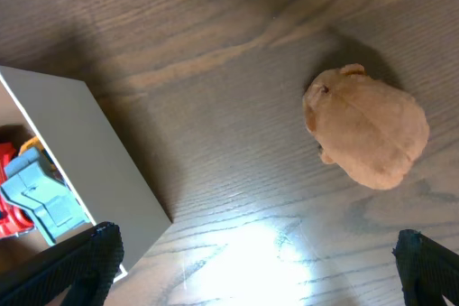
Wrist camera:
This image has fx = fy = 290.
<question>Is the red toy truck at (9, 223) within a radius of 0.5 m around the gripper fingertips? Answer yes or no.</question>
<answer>Yes.</answer>
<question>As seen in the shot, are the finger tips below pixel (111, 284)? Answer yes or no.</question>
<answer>No.</answer>
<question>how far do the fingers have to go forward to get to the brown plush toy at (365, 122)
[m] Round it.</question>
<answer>About 0.14 m.</answer>
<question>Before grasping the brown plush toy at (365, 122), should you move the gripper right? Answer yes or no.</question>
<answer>Yes.</answer>
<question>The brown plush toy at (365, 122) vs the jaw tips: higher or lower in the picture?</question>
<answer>Higher.</answer>
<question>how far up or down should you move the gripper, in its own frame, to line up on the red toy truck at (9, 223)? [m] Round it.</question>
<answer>0.11 m down.</answer>
